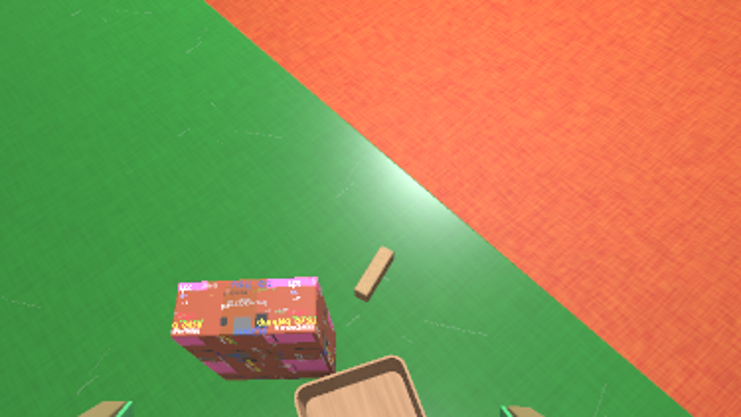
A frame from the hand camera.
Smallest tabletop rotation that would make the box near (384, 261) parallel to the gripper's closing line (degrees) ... 59
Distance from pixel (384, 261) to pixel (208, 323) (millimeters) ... 184
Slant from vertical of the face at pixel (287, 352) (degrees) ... 0
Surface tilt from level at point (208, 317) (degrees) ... 0
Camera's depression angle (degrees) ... 58
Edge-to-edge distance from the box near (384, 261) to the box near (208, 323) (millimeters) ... 39
